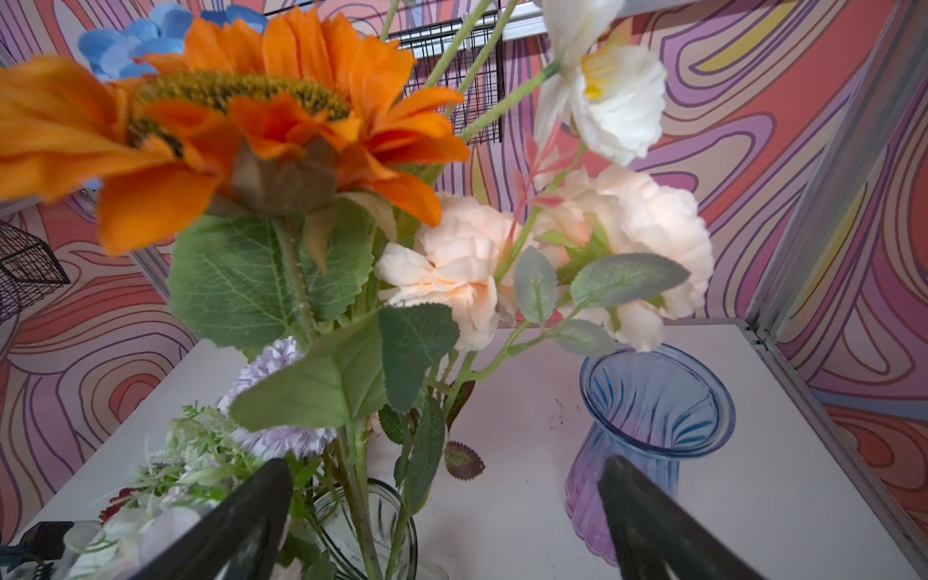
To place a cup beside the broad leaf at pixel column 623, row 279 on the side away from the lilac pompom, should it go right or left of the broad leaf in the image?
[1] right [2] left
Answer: [1]
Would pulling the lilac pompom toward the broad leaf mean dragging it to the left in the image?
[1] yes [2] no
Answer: [2]
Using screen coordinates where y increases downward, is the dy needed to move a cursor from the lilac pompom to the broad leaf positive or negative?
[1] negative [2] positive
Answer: [1]
